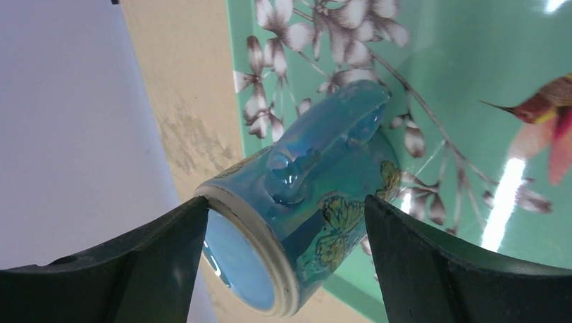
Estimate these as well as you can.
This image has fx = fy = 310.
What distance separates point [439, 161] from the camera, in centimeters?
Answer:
The camera is 18.2 centimeters from point [439, 161].
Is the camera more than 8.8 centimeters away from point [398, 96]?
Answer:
Yep.
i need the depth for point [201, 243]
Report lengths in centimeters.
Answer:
About 13.2 centimeters from the camera.
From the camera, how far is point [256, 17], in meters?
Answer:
Maybe 0.229 meters.
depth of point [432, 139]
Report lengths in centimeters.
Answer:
Somewhere near 17.9 centimeters.
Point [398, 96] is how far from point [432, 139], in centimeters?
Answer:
That's roughly 3.3 centimeters.
